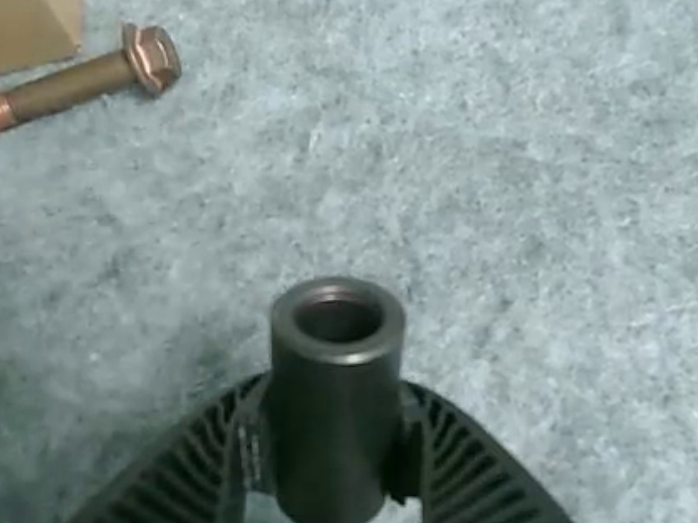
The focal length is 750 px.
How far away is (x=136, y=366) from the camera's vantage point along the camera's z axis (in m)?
0.180

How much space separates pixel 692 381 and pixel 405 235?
2.84 inches

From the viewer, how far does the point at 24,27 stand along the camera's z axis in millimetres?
217

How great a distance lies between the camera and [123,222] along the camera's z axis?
0.200 metres

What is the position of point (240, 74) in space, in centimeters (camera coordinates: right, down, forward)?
(-3.1, -5.3, 21.7)

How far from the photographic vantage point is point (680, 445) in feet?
0.510

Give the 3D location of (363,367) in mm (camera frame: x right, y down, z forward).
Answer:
(2, 15, 105)

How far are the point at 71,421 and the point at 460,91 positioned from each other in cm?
12.8

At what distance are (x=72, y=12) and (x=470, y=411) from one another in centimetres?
16.7

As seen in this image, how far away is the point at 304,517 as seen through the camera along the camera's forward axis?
0.403 feet

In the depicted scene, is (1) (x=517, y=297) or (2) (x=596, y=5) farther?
(2) (x=596, y=5)

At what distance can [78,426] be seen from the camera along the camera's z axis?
6.92 inches

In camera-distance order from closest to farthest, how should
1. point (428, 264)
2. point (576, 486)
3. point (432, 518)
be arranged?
point (432, 518)
point (576, 486)
point (428, 264)

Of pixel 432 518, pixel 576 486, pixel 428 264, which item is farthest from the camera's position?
pixel 428 264

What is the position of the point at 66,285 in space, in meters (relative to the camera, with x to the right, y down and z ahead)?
(-0.071, 0.006, 0.193)

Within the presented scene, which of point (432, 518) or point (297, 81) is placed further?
point (297, 81)

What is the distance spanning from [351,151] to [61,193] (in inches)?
3.12

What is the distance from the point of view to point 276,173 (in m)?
0.199

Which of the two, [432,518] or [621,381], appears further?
[621,381]

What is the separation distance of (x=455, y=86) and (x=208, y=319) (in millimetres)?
90

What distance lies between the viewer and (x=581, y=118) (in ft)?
0.636

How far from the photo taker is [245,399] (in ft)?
0.393

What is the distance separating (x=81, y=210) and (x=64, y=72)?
42 millimetres
